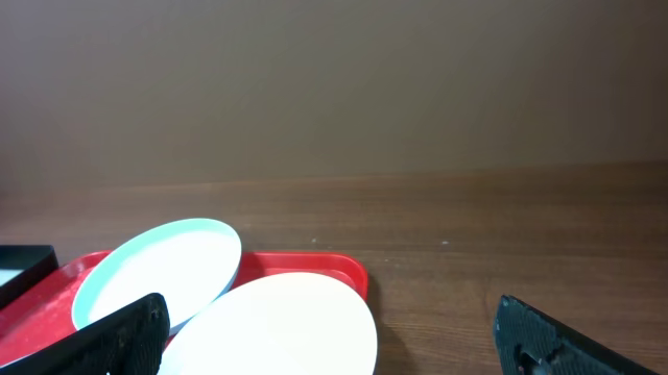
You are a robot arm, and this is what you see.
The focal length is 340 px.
At what distance from the camera does the aqua plate near (157, 272) appear? 0.418 metres
is the white plate near (282, 328) closer than 0.1 metres to the camera
(yes/no) No
What's the range from the camera to point (182, 275)? 0.407 metres
camera to point (634, 78) distance pls 0.479 metres
Checking: how far is point (339, 247) from my camera right now? 0.435 metres
Which object, point (121, 188) or point (219, 282), has more distance to the camera? Point (121, 188)
